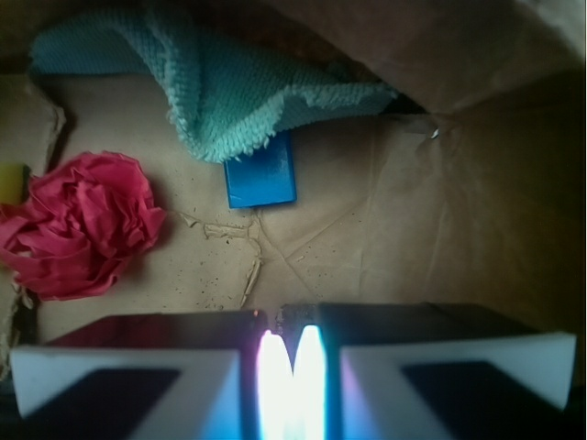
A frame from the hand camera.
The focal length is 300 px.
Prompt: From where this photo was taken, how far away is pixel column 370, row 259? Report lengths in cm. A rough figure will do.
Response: 15 cm

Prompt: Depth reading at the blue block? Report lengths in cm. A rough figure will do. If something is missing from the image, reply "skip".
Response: 13 cm

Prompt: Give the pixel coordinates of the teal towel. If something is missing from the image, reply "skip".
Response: column 229, row 92

